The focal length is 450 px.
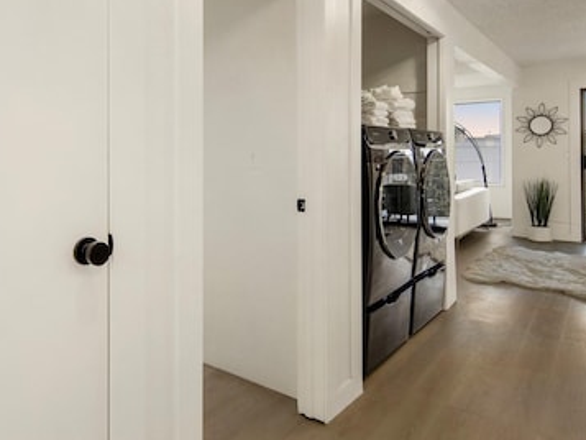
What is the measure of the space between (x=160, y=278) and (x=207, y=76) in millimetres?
1603

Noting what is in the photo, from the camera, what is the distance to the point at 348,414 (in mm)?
2314

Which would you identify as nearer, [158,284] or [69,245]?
[69,245]

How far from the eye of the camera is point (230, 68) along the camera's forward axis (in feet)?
8.15

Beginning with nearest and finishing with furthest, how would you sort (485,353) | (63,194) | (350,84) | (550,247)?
(63,194) → (350,84) → (485,353) → (550,247)

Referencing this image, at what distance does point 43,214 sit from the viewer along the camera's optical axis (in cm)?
98

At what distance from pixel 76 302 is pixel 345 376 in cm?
161

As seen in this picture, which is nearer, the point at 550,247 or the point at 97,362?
the point at 97,362

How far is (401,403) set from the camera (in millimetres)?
2430

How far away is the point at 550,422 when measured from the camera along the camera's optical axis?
2.31 meters

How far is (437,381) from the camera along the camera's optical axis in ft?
8.71

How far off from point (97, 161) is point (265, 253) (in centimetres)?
144

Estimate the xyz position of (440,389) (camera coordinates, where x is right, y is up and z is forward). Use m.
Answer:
(0.73, -0.85, 2.57)

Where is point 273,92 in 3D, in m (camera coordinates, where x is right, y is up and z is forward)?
(-0.11, 0.67, 2.32)

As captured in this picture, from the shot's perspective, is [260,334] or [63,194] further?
[260,334]

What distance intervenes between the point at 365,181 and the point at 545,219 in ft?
17.5

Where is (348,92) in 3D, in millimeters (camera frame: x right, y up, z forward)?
(269, 644, 2284)

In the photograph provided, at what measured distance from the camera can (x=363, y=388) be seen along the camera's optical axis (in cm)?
256

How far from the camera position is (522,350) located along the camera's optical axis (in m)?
3.09

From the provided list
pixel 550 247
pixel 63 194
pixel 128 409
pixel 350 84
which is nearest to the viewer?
pixel 63 194

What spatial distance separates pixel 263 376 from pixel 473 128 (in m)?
7.09

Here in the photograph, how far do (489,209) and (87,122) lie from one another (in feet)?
24.7

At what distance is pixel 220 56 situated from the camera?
2532 mm
